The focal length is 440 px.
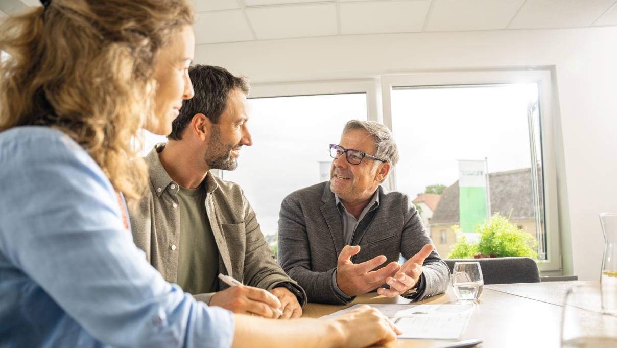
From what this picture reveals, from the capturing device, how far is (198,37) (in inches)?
142

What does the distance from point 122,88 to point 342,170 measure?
158 cm

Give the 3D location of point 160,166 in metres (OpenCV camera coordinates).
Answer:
(-0.55, -0.03, 1.65)

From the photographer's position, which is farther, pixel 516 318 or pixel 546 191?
pixel 546 191

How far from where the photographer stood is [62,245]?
1.77ft

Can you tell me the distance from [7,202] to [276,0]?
2.87m

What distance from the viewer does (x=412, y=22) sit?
3500 mm

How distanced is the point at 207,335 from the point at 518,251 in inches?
129

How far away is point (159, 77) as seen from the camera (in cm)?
87

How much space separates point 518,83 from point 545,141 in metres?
0.54

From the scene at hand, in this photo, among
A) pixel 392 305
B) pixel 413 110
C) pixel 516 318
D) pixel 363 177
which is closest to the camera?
pixel 516 318

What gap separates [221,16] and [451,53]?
1.90 metres

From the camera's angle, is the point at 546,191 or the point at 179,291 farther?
the point at 546,191

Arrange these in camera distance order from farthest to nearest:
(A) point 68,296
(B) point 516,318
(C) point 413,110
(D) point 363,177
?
(C) point 413,110 > (D) point 363,177 > (B) point 516,318 > (A) point 68,296

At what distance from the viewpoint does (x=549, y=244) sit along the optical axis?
365 centimetres

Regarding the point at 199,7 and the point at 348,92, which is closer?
the point at 199,7

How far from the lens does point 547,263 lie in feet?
11.9

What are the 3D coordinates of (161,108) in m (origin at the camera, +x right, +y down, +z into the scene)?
(-0.31, -0.14, 0.93)

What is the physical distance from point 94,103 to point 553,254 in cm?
386

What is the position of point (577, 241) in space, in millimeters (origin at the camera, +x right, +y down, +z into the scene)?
(2163, 545, 3522)

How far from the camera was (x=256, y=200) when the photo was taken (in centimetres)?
386

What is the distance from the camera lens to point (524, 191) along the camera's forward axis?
12.3 feet

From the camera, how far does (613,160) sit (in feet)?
11.7
